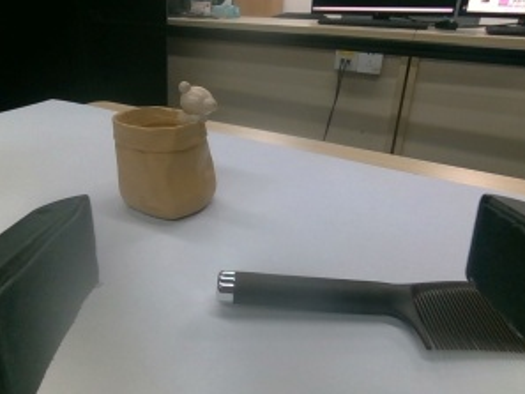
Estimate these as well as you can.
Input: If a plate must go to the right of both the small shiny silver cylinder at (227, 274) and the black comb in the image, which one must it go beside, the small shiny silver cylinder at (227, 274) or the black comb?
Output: The black comb
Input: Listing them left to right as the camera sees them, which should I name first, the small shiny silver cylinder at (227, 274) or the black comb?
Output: The small shiny silver cylinder
